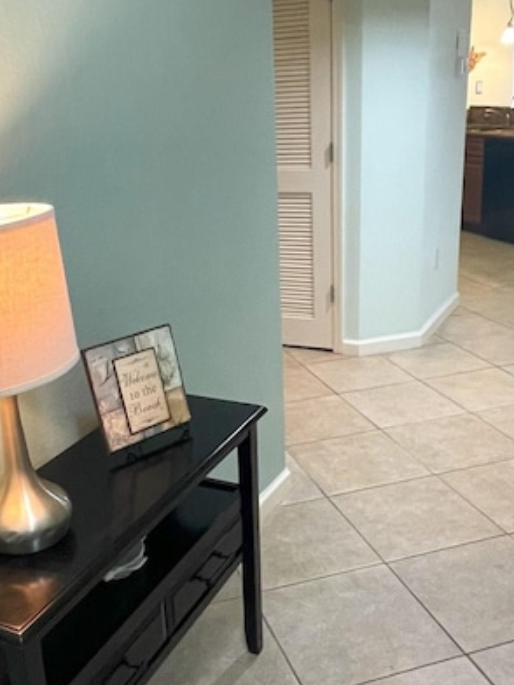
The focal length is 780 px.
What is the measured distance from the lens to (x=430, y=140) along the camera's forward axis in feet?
13.6

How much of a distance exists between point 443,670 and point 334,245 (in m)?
2.46

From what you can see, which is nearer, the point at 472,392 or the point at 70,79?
the point at 70,79

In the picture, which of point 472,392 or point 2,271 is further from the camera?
point 472,392

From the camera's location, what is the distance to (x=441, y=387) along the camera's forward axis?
3.82m

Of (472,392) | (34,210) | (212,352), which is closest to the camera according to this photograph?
(34,210)

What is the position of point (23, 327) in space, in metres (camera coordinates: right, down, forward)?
(-0.35, -0.02, 1.15)

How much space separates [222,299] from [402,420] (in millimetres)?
1442

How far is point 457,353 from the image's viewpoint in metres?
4.25

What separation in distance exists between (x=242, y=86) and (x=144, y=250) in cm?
68

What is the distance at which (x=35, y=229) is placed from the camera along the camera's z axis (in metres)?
1.17

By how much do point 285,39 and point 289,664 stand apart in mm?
2937

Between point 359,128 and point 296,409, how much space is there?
1392 mm

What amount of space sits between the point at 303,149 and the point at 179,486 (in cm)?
276

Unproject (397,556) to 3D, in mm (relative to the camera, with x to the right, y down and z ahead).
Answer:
(454, 695, 2503)

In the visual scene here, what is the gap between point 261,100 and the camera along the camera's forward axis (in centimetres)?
246

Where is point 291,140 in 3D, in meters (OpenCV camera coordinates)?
(0.17, -1.00, 4.00)

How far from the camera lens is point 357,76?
378 centimetres

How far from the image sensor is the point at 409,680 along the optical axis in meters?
1.98

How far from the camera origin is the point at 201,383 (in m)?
2.29

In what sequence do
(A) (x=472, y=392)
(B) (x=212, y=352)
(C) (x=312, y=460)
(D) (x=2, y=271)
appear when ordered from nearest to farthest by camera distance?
(D) (x=2, y=271)
(B) (x=212, y=352)
(C) (x=312, y=460)
(A) (x=472, y=392)

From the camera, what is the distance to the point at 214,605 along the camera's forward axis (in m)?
2.31

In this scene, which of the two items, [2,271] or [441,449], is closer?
[2,271]
